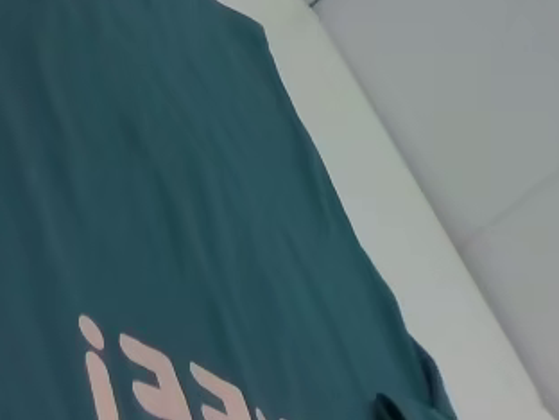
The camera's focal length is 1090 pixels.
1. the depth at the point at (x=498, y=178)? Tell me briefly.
The camera sees the point at (x=498, y=178) at a depth of 108.6 centimeters.
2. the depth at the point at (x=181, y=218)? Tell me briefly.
The camera sees the point at (x=181, y=218) at a depth of 50.8 centimeters.
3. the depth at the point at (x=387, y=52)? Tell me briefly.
The camera sees the point at (x=387, y=52) at a depth of 120.6 centimeters.
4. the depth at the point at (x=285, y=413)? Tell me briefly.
The camera sees the point at (x=285, y=413) at a depth of 46.7 centimeters.
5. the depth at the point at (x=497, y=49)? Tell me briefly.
The camera sees the point at (x=497, y=49) at a depth of 112.7 centimeters.
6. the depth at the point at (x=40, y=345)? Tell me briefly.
The camera sees the point at (x=40, y=345) at a depth of 34.4 centimeters.
